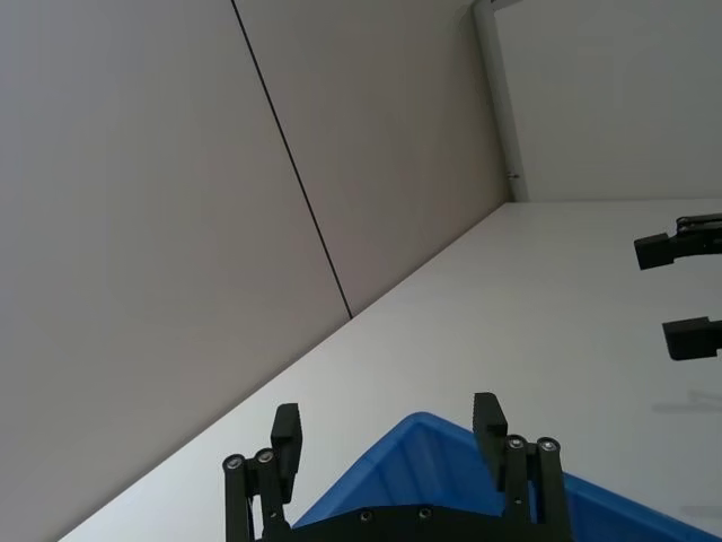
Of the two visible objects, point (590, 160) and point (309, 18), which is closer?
point (309, 18)

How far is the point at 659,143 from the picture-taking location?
62.9 centimetres

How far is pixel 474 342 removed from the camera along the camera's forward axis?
489 millimetres

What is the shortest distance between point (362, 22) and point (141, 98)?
0.320 metres

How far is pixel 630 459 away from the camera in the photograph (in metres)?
0.311

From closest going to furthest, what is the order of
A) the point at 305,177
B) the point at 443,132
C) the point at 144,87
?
the point at 144,87, the point at 305,177, the point at 443,132

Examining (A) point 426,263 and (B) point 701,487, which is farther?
(A) point 426,263

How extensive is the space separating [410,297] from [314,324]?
141mm

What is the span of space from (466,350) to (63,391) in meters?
0.395

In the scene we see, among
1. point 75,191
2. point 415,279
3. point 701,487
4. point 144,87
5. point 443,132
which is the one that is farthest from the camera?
point 443,132

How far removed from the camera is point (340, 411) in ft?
1.488

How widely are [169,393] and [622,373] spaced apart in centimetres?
44.2

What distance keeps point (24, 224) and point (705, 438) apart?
55.8 centimetres

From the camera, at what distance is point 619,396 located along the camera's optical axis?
1.191 feet

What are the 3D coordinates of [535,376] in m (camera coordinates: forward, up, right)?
(0.414, -0.105, 0.161)

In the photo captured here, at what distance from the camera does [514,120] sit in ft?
2.477

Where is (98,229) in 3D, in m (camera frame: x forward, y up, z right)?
(0.416, 0.032, -0.249)

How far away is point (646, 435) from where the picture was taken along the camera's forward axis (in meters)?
0.324

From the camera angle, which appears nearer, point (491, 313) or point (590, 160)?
point (491, 313)

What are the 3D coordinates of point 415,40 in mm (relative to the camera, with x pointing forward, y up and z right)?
(667, 338, 80)

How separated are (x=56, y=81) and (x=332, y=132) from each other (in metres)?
0.304

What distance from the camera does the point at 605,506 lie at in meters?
0.215

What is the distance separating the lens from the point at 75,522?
41.7 cm
